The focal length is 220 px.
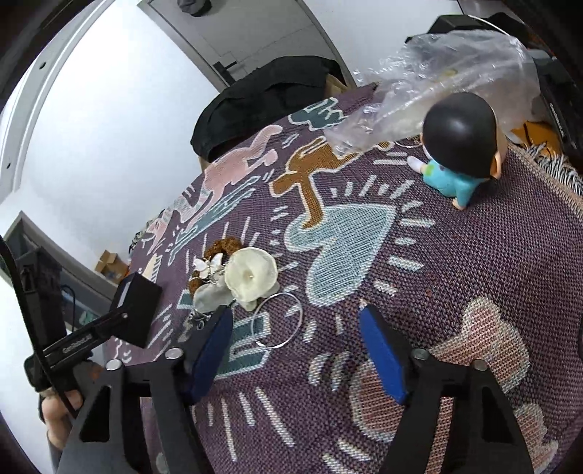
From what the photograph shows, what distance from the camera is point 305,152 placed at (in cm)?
31.8

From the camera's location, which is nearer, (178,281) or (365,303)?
(365,303)

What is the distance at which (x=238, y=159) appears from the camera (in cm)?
42.7

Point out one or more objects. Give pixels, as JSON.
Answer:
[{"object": "thin wire hoop", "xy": [279, 319]}]

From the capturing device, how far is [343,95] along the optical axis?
1.185ft

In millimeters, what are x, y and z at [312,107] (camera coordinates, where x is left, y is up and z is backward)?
(-33, 283, -378)

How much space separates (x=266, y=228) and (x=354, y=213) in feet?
0.357

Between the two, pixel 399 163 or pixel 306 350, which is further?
pixel 399 163

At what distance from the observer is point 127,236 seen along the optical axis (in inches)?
72.77

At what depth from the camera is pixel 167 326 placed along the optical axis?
0.877 feet

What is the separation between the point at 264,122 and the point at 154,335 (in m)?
0.577

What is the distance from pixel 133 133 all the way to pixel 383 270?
1939mm

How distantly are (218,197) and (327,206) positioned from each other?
26.6cm

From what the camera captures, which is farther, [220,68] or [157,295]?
[220,68]

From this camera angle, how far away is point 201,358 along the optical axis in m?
0.074

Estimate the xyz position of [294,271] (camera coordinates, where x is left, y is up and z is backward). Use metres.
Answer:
(0.000, -0.018, -0.202)

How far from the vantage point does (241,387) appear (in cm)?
15.6

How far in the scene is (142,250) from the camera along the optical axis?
52.8 centimetres
